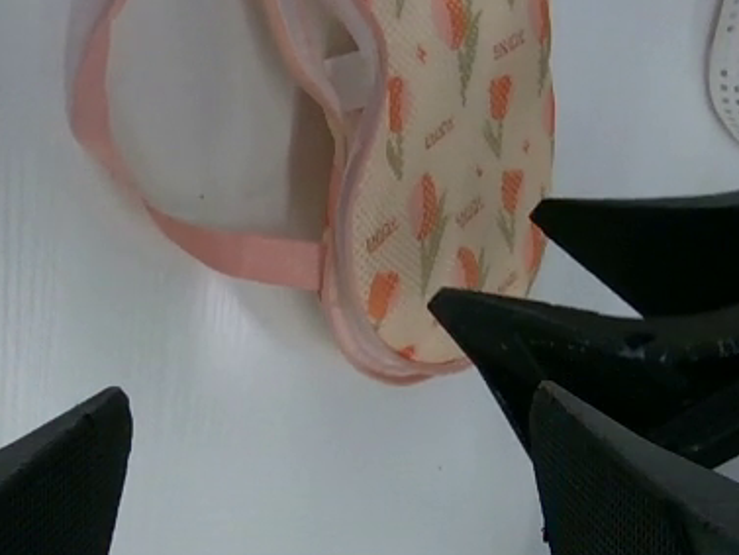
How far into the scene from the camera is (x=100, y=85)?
0.914 ft

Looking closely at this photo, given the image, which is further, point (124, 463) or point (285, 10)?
point (285, 10)

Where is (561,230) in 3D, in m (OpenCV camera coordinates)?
(0.079, -0.019, 0.320)

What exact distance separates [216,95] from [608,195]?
12.95 inches

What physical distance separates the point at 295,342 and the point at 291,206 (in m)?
0.065

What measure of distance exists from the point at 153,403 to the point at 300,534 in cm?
12.3

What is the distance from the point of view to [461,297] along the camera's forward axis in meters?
0.259

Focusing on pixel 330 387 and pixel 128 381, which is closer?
pixel 128 381

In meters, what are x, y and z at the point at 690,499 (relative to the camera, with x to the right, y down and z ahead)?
(0.037, 0.026, 0.090)

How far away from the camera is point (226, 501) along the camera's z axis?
353mm

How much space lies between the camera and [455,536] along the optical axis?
1.611 ft

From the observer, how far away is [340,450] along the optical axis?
0.402 m

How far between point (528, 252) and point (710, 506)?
0.332m

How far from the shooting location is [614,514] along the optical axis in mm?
103

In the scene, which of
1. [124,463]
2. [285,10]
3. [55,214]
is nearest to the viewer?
[124,463]

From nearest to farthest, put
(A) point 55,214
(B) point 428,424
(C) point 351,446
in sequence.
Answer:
(A) point 55,214 < (C) point 351,446 < (B) point 428,424

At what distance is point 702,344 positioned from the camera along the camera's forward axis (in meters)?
0.201

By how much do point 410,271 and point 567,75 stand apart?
223 mm

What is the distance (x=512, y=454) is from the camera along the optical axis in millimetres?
521

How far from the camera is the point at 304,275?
1.069ft

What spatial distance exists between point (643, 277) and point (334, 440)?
17.7cm

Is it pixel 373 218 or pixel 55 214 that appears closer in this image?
pixel 55 214

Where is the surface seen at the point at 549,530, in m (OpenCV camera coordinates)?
(0.032, 0.045, 0.135)
